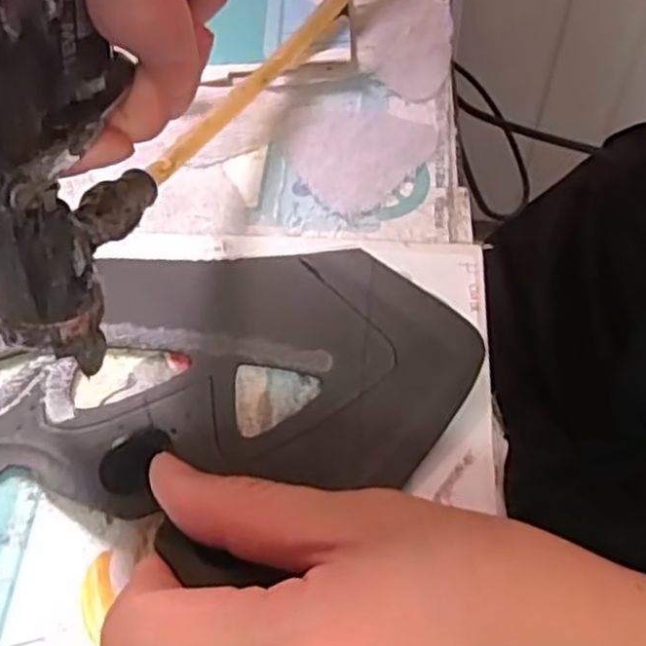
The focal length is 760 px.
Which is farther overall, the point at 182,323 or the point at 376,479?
the point at 182,323

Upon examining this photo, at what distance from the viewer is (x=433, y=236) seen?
29.0 cm

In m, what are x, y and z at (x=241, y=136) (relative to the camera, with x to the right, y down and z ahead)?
(-0.034, -0.079, 0.315)

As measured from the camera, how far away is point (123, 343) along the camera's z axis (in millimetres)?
272

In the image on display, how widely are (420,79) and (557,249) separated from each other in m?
0.234

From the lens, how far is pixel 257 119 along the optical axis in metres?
0.317

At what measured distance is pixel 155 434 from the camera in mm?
249

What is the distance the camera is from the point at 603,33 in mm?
873

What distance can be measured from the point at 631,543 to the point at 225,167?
0.996 ft

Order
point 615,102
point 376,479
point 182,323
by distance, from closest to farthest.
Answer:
1. point 376,479
2. point 182,323
3. point 615,102

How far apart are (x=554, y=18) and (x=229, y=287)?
2.470 feet

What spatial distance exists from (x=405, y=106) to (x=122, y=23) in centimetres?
17.0

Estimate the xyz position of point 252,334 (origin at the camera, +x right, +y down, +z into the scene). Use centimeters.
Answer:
(-2.4, 0.3, 26.8)

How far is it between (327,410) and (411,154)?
119 millimetres

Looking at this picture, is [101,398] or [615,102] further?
[615,102]

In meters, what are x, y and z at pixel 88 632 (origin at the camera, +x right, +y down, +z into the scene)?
(-0.066, 0.087, 0.227)

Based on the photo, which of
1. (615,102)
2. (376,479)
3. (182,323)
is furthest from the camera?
(615,102)

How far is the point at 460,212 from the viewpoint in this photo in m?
0.296

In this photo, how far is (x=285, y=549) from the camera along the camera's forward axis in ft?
0.666

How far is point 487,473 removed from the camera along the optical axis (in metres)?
0.246

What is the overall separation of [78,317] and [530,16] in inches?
31.78

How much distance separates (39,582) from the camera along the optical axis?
235 millimetres
